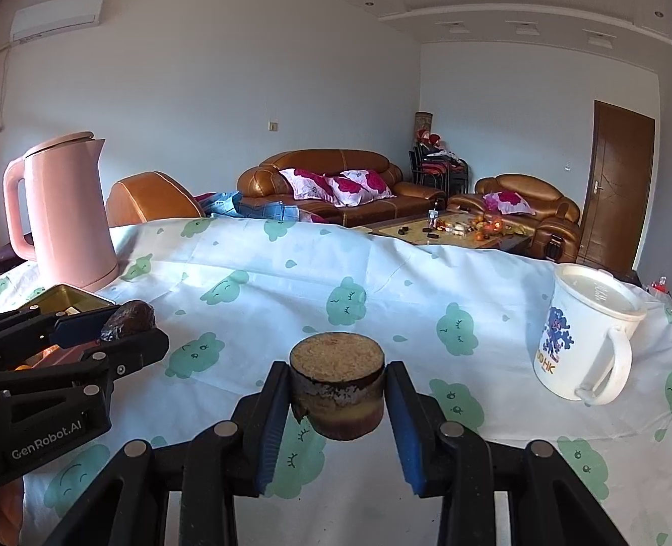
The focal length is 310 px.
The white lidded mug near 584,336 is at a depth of eighteen centimetres.
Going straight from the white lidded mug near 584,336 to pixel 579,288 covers four centimetres.
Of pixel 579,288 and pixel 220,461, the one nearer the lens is pixel 220,461.
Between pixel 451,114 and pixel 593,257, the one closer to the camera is pixel 593,257.
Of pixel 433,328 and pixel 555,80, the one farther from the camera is pixel 555,80.
